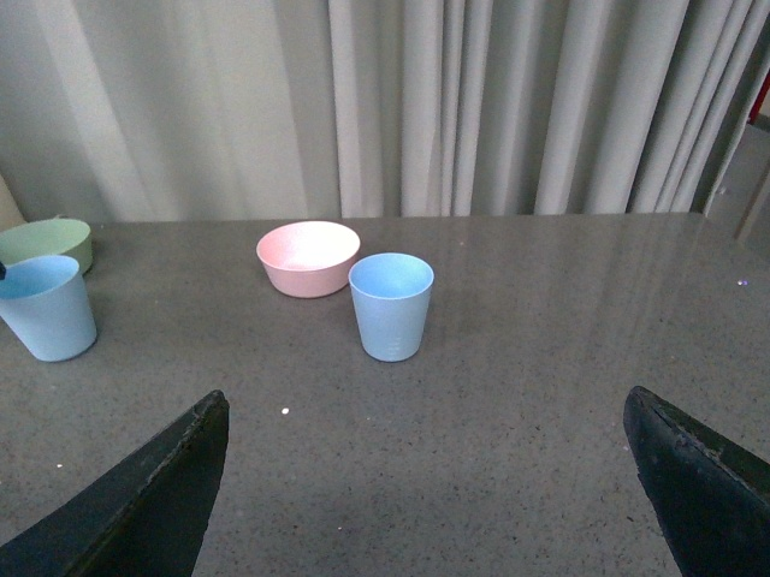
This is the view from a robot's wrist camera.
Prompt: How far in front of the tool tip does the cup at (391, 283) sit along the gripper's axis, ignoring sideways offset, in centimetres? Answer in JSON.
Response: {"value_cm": 33.9}

